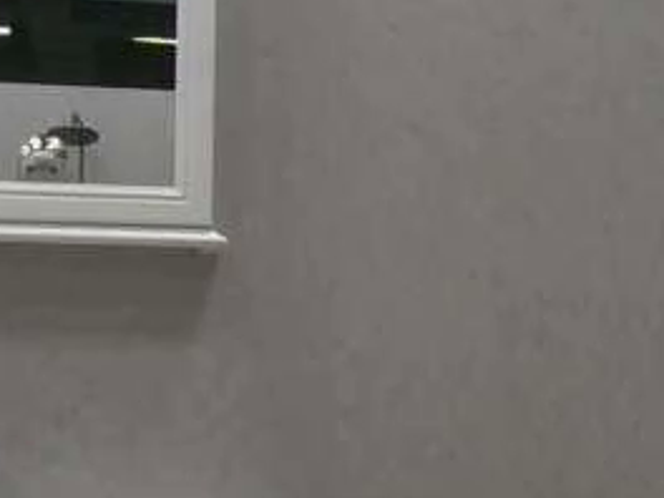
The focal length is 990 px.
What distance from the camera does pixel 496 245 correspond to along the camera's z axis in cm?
140.2

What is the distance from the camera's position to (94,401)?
4.234 feet

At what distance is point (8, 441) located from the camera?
126.8 centimetres

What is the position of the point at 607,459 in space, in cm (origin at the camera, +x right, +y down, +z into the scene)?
(39.7, 30.6, 140.5)

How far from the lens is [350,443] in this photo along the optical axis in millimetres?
1346

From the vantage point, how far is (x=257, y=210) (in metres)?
1.35

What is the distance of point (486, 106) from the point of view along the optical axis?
1414 mm

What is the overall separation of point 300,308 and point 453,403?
256 millimetres

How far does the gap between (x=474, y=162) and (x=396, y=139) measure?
117mm

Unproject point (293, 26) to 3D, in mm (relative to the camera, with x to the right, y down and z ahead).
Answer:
(-56, -303, 1375)

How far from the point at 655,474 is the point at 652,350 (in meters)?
0.18

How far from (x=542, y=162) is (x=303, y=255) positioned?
0.37 m

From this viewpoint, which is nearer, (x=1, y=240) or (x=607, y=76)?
(x=1, y=240)

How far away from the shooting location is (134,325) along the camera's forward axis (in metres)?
1.31

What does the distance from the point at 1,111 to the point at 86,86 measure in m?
0.11

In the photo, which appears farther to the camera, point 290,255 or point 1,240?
point 290,255

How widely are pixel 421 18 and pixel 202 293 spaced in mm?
493

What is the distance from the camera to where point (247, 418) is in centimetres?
132.5

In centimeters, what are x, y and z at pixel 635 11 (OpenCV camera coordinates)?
(43.9, -34.3, 146.3)

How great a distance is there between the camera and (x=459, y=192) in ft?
4.59
